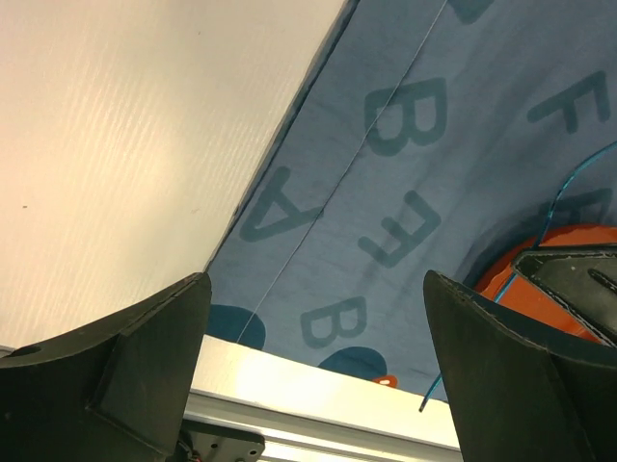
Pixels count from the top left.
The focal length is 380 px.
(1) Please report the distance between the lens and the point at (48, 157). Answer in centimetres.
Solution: It's 22.2 cm away.
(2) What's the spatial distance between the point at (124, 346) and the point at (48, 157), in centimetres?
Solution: About 19.4 cm.
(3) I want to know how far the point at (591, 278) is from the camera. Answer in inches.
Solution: It's about 7.6 in away.
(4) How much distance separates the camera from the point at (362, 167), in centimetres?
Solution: 25.7 cm from the camera.
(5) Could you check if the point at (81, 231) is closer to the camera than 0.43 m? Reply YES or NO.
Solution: YES
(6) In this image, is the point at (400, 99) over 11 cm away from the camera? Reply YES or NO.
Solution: YES
